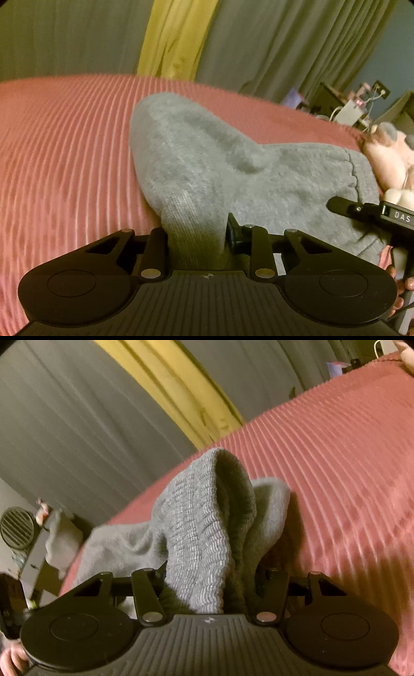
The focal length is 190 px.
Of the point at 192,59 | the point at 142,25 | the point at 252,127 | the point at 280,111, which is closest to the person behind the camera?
the point at 252,127

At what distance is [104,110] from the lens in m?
0.274

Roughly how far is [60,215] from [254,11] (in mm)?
1110

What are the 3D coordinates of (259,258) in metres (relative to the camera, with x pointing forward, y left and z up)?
(0.071, -0.020, -0.035)

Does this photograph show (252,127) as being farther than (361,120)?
No

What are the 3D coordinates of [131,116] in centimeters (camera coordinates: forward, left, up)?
(28.6, 12.7, 9.0)

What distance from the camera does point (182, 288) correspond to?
0.054 m

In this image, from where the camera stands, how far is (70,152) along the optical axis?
209 mm

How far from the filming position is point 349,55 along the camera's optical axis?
0.974 metres

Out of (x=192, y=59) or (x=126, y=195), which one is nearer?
(x=126, y=195)

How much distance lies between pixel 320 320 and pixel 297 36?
1284mm

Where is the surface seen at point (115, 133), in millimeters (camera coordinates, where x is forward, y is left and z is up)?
(254, 136, 56)

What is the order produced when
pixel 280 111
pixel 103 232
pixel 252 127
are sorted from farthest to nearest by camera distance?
pixel 280 111 → pixel 252 127 → pixel 103 232

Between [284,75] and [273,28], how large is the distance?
33.0 centimetres

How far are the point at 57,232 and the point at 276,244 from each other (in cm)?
20.5

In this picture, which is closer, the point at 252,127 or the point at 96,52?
the point at 252,127

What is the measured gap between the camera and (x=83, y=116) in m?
0.252

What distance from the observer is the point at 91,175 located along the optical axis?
203 mm

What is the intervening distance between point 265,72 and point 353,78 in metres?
0.867

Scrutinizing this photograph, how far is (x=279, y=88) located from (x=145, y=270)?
1.327 metres

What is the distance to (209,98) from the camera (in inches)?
15.82

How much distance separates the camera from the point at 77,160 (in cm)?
20.7

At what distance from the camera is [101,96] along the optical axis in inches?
11.62
